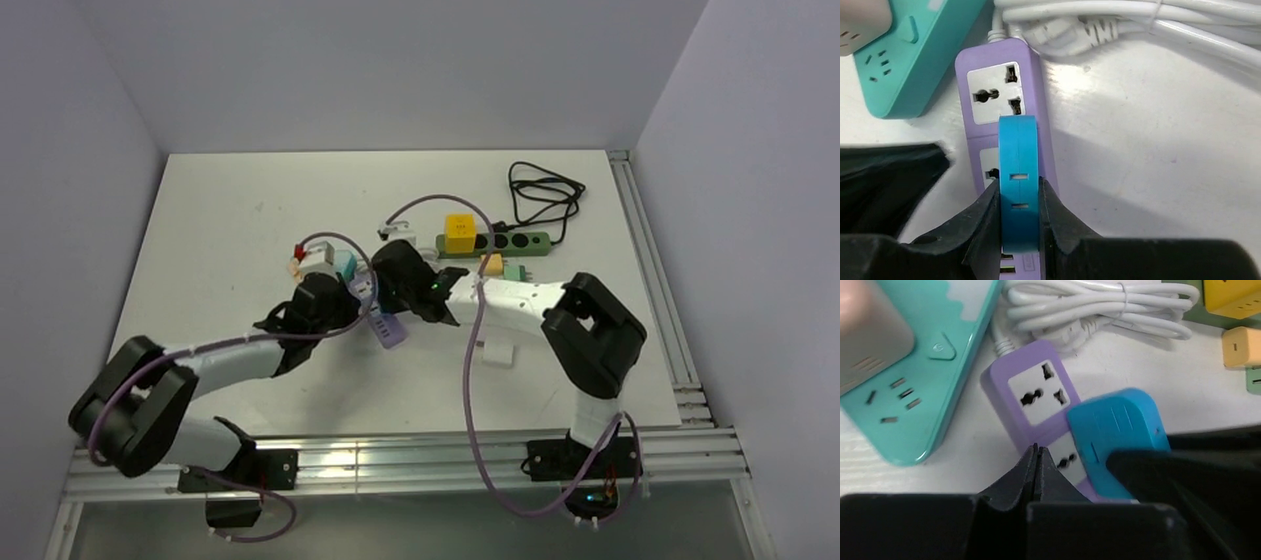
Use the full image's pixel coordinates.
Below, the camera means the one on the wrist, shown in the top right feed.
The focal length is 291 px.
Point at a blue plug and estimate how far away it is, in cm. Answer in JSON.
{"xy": [1020, 168], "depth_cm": 11.9}
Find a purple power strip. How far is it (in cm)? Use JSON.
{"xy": [997, 87], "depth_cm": 17.3}
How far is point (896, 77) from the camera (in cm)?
18.3
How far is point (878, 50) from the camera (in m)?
0.186
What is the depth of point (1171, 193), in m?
0.187
